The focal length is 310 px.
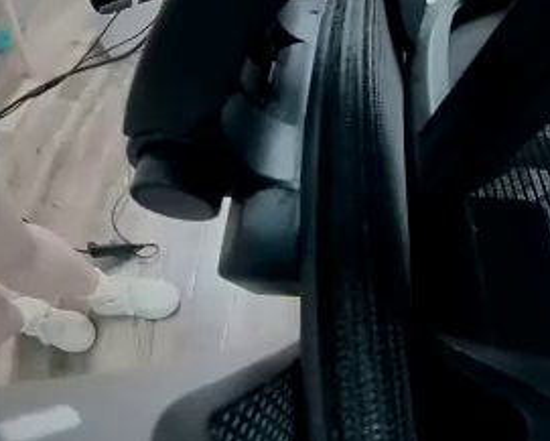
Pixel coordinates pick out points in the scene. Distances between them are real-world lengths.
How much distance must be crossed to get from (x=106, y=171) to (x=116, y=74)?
43.2 centimetres

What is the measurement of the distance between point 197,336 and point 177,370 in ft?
0.35

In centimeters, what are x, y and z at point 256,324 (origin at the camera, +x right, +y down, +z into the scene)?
(-6.0, 29.7, 90.5)

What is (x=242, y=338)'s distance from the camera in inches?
34.79

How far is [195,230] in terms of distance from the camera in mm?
976

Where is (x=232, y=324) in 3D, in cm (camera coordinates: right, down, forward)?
(-12.7, 29.1, 89.4)

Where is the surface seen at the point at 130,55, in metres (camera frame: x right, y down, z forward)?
(-0.628, -0.641, 1.184)

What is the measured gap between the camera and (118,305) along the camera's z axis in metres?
0.85

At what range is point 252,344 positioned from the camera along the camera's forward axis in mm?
881

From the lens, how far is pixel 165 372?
0.82 meters

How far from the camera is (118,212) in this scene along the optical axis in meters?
0.96

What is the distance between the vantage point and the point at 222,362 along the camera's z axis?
85.2 cm

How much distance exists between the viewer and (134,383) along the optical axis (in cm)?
80.1

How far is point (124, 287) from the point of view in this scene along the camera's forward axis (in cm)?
87.5
